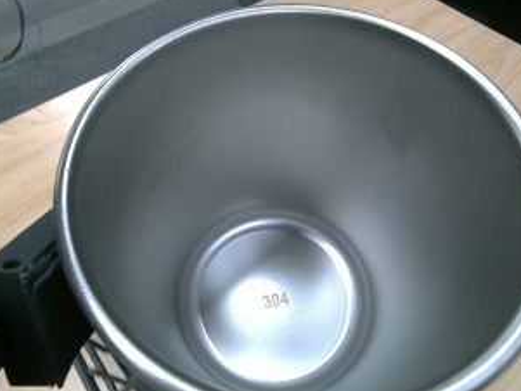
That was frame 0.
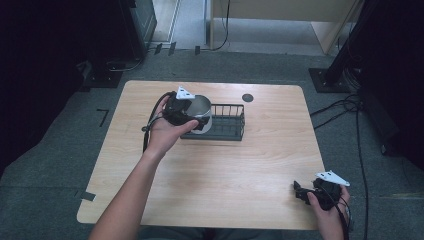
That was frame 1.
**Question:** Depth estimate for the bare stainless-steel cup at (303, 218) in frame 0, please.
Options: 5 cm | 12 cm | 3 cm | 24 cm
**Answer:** 12 cm

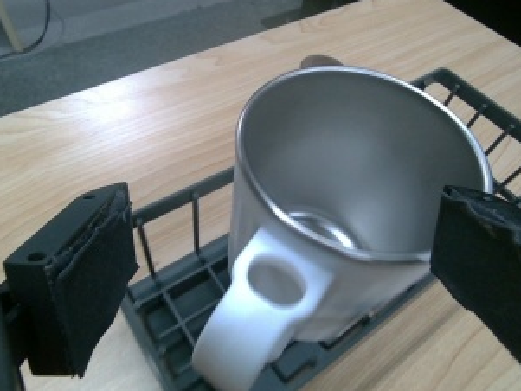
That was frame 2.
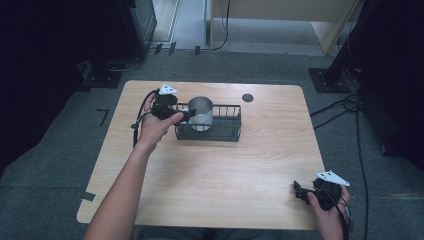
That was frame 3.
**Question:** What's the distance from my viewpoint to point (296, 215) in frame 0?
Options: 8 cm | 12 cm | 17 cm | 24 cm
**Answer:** 12 cm

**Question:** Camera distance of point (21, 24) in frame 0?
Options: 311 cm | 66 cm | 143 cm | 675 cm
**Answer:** 143 cm

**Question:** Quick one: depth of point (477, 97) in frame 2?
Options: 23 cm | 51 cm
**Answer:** 23 cm

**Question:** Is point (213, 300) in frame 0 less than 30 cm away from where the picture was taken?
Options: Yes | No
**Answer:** Yes

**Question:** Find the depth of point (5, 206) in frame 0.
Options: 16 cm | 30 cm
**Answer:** 30 cm

